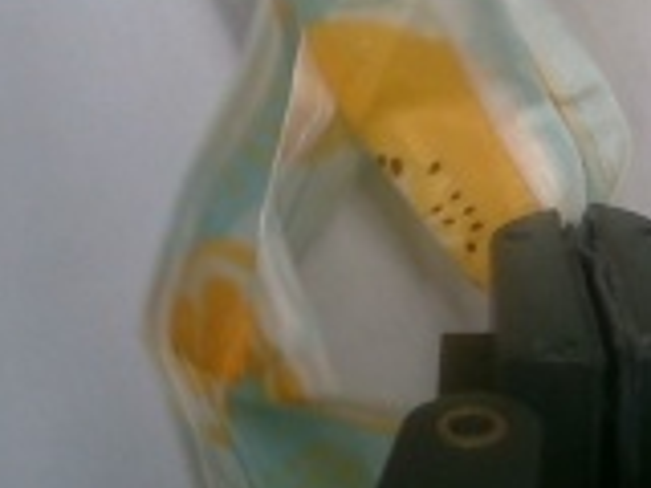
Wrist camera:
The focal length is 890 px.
> What distance is the hem at pixel <449, 164> from the camera at (centimeters)? Leave out the unit.
9.5
> What distance is the surface at <103, 10> from the camera at (centimeters)? Leave out the unit.
15.0
> What distance is the surface at <530, 363> from the camera at (centimeters)? Leave out the unit.
7.5
